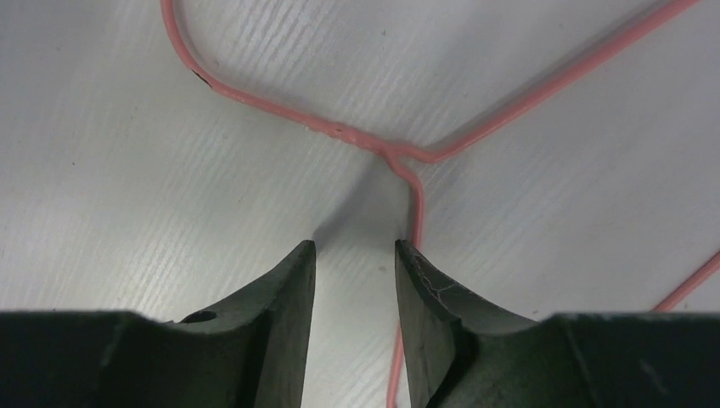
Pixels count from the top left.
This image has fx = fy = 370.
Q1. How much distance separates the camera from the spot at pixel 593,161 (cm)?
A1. Looks like 13.3cm.

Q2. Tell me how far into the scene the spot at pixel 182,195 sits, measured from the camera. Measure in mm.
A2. About 151mm from the camera.

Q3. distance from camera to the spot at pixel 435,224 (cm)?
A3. Maybe 14.8cm.

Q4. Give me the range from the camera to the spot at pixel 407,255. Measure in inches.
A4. It's roughly 4.8in from the lens.

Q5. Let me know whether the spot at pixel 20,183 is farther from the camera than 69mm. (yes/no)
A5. yes

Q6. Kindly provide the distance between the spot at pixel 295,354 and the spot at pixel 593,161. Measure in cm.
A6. Somewhere around 12.2cm.

